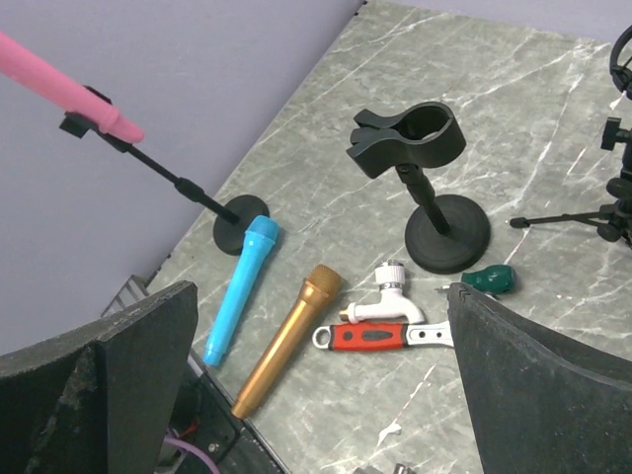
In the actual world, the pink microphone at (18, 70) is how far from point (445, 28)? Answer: Approx. 609 millimetres.
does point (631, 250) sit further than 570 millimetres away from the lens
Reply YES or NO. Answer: NO.
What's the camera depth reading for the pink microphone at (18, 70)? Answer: Approx. 429 millimetres.
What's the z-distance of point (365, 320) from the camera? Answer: Approx. 559 millimetres.
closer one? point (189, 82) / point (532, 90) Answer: Point (532, 90).
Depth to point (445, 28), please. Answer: Approx. 704 millimetres.
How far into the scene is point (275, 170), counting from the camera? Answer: Approx. 766 millimetres.
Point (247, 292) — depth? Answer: Approx. 655 millimetres.
